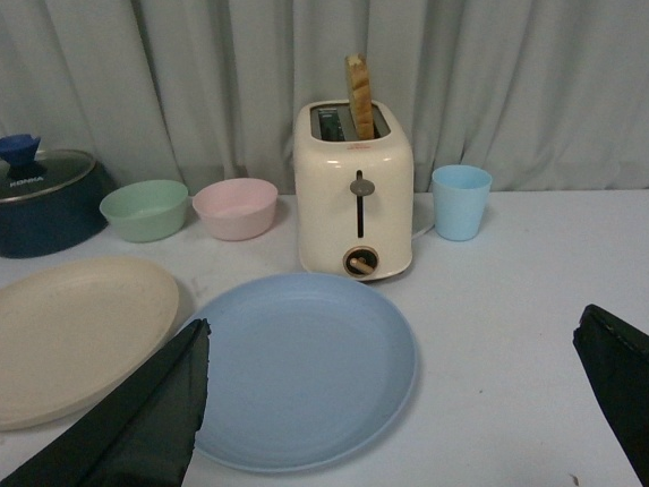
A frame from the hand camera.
Does the TCP fall short of the light blue plate at pixel x=298, y=369 after 50 centimeters along its heading?
a. No
b. Yes
a
For the fingers to point straight at the light blue plate at pixel x=298, y=369, how much horizontal and vertical travel is needed?
a. right by 5 centimeters, then up by 26 centimeters
b. left by 5 centimeters, then down by 26 centimeters
c. left by 5 centimeters, then up by 26 centimeters
d. right by 5 centimeters, then down by 26 centimeters
b
